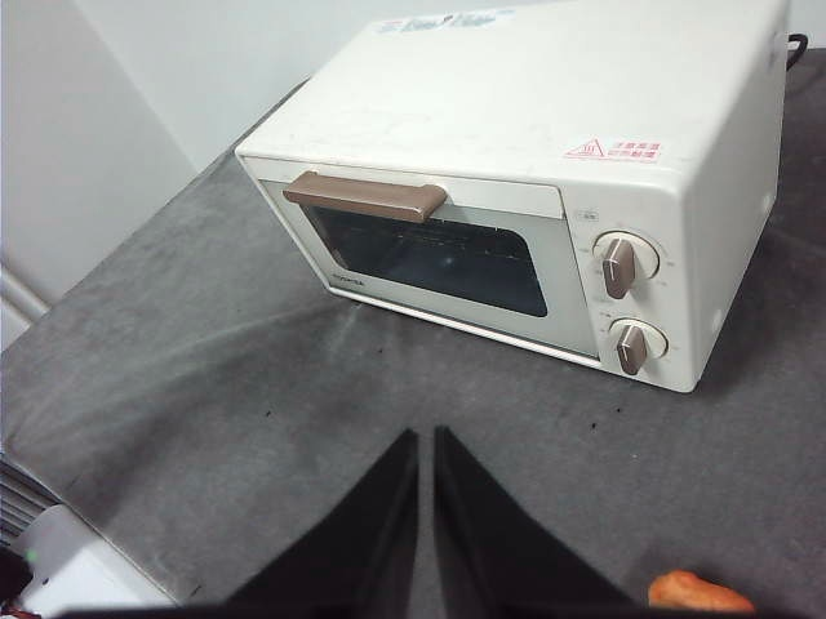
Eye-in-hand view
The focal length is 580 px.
Q1. After going 60 millimetres forward, am I still short of the golden-orange bread near (x=678, y=589)?
A1. yes

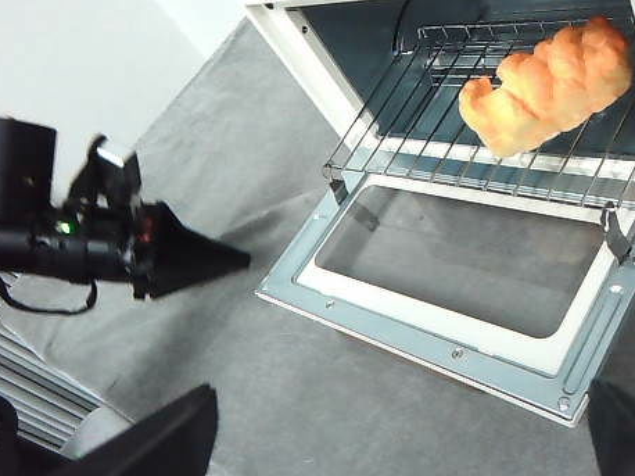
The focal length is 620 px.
Q2. After going 800 millimetres forward, am I still short of the oven near (x=491, y=268)?
A2. no

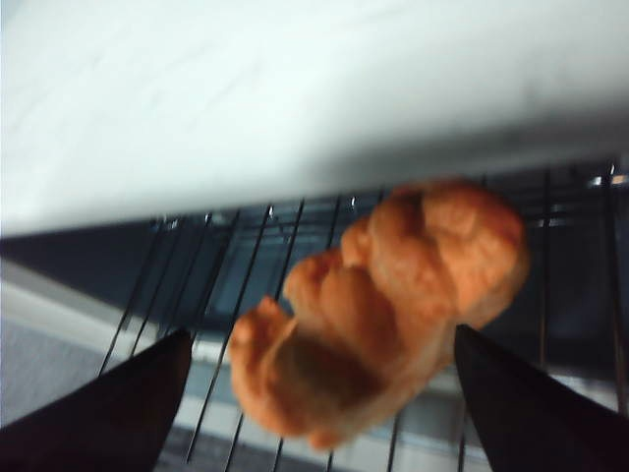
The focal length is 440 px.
Q3. After going 20 millimetres forward, am I still short of the golden-orange bread near (x=435, y=261)?
A3. no

